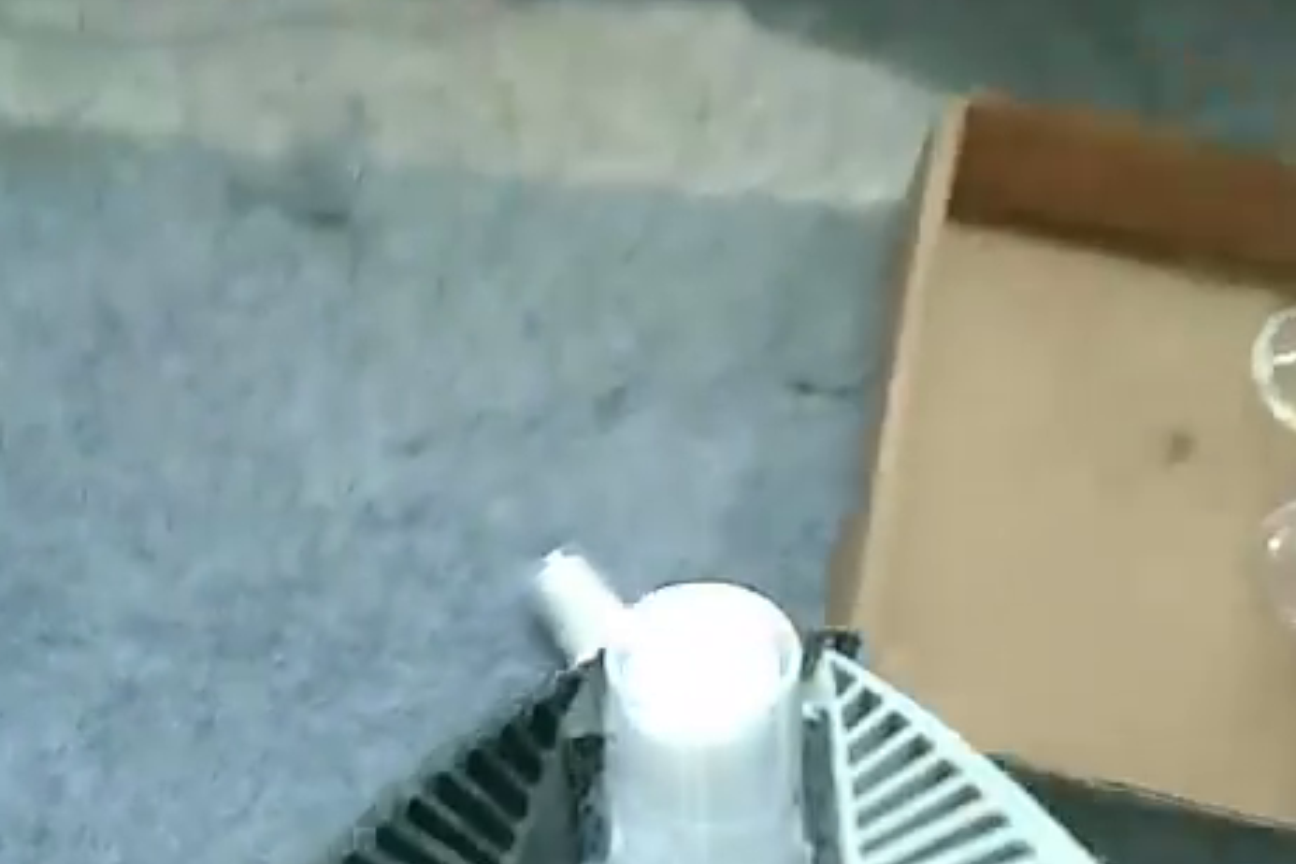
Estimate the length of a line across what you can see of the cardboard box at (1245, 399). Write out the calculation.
Actual size ≈ 15.6 cm
Edge pixels: (1163, 794), (1294, 165)
Apparent size = √((1294 - 1163)² + (794 - 165)²) = 642 px
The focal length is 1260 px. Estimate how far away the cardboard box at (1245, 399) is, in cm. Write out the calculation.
Distance = focal length × actual size / apparent size = 1260 × 15.6 / 642 = 30.6 cm
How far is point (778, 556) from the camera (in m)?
0.321
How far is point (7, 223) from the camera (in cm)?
33.4
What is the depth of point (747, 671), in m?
0.126
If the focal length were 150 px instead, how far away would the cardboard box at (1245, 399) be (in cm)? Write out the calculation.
Distance = focal length × actual size / apparent size = 150 × 15.6 / 642 = 3.6 cm
